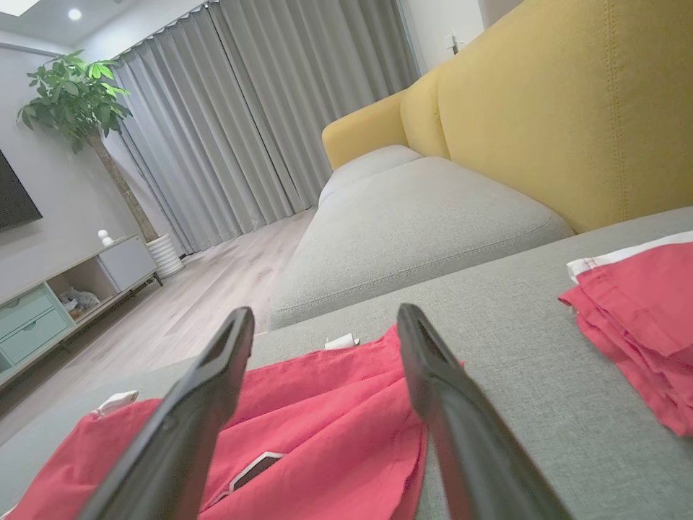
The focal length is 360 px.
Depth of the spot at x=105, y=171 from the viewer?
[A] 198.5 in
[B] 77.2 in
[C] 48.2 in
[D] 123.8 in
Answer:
[D] 123.8 in
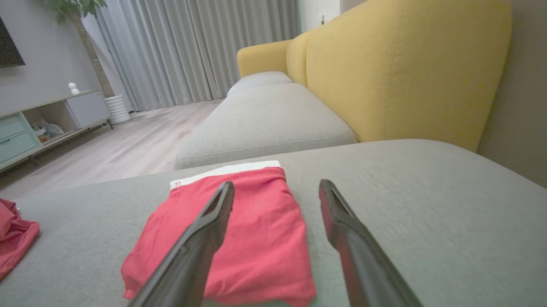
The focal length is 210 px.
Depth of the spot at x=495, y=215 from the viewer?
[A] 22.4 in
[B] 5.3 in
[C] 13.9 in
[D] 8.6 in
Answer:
[D] 8.6 in
